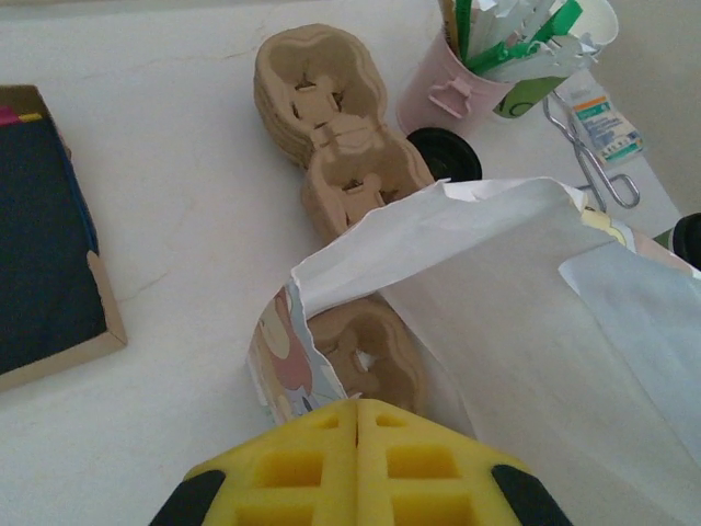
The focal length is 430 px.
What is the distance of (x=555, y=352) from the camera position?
6.84 inches

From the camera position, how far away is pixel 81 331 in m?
0.316

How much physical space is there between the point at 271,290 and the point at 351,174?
125mm

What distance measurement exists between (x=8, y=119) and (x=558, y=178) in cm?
56.8

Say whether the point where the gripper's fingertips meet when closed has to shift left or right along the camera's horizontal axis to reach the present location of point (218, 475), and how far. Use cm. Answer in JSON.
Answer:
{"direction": "left", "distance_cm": 2.1}

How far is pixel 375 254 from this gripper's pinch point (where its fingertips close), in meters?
0.059

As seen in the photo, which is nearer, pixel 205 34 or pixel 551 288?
pixel 551 288

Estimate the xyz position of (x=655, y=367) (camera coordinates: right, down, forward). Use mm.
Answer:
(104, 36, 146)

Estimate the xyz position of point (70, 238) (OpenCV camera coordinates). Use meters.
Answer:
(-0.219, -0.019, 0.334)

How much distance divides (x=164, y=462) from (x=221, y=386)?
0.066 m

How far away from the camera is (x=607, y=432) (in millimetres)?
170

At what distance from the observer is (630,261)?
0.441ft

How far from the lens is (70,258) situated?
0.329 meters

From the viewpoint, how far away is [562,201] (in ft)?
0.415

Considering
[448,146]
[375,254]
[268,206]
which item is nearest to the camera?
[375,254]

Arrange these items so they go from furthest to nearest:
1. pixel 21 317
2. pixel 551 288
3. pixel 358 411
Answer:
pixel 21 317 → pixel 551 288 → pixel 358 411

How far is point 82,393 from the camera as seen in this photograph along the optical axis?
12.46 inches

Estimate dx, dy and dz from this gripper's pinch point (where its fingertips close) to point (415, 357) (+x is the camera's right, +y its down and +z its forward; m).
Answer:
(0.048, 0.039, 0.240)

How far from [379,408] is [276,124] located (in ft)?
1.056

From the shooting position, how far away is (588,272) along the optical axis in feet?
0.476

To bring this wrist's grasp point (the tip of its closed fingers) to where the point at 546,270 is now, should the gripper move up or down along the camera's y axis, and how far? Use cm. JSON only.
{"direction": "up", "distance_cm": 3.2}

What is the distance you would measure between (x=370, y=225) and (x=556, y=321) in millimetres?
92

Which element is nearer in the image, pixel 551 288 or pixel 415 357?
pixel 551 288

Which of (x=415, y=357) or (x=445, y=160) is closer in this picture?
(x=415, y=357)

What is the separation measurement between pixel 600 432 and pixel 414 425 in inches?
5.36

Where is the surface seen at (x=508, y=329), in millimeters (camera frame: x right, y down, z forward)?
(69, 29, 187)

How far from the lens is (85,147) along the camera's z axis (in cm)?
37.9
